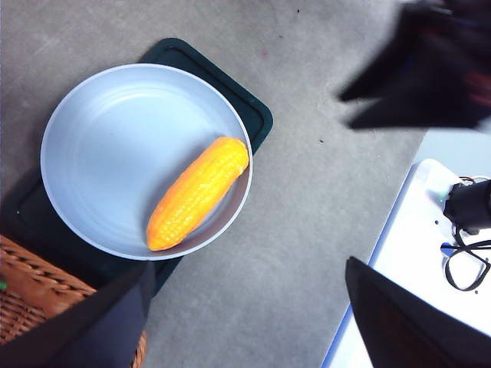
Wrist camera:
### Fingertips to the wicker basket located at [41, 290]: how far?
23.1 centimetres away.

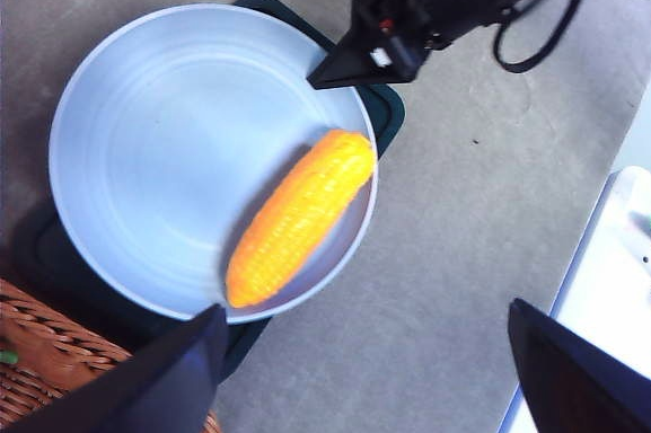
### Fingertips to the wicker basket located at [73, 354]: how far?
22.5 centimetres away.

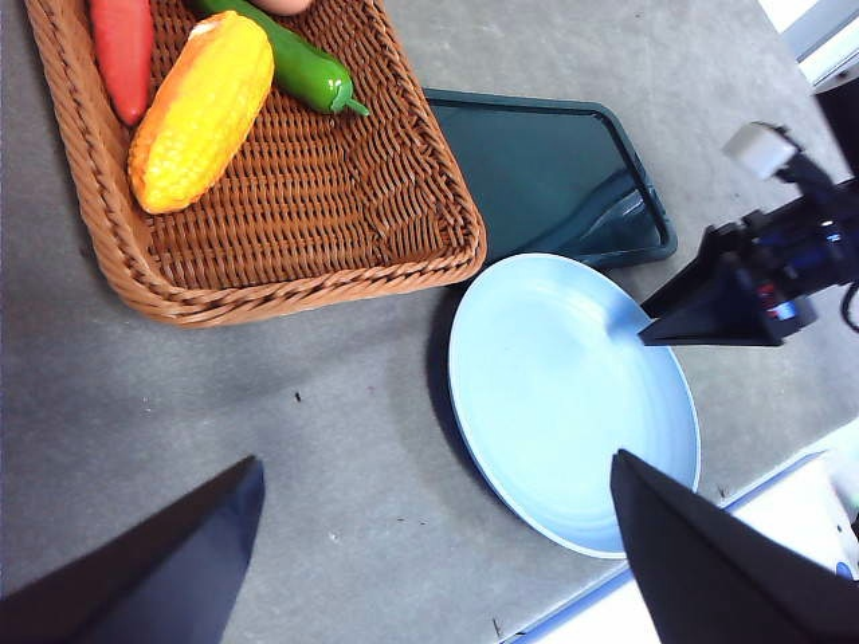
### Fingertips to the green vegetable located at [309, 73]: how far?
30.8 centimetres away.

